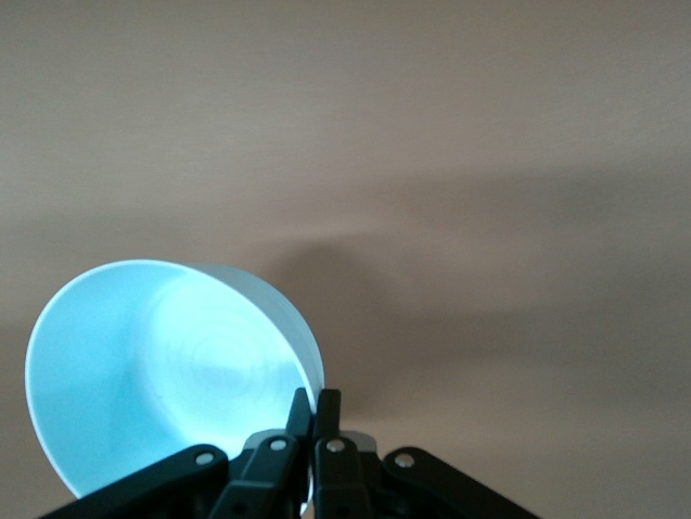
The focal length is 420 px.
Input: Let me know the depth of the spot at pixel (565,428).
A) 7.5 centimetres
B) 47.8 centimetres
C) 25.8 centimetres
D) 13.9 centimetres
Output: C
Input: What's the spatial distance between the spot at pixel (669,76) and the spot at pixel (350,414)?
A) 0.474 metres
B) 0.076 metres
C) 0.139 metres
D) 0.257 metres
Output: D
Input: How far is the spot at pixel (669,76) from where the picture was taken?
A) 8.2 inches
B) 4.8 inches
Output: A
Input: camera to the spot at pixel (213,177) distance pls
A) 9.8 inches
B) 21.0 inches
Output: A
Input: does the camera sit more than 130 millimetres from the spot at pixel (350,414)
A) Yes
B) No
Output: A
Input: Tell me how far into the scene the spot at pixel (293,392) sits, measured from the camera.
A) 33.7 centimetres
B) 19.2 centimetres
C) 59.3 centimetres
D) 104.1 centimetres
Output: B
